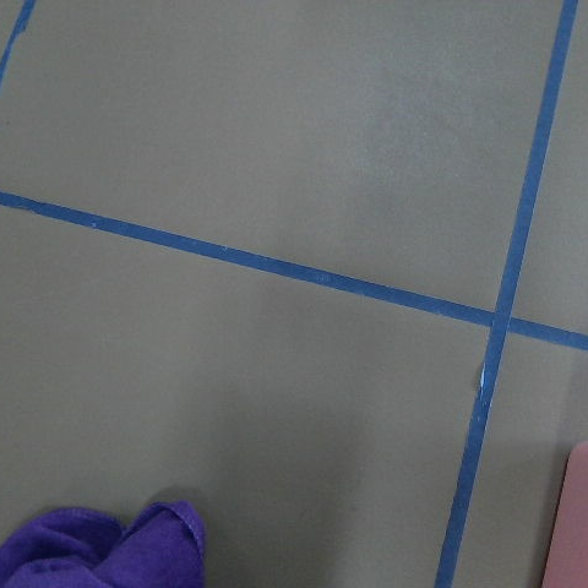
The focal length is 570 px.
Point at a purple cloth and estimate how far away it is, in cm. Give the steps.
Location: (71, 548)
Opposite edges: (3, 545), (203, 545)
Apparent size = 203 - 3 = 200 px
Actual size ≈ 13.1 cm
Distance = focal length * actual size / apparent size = 570 * 13.1 / 200 = 37.3 cm
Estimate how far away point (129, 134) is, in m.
0.42
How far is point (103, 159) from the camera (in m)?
0.41
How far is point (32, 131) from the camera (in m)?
0.42
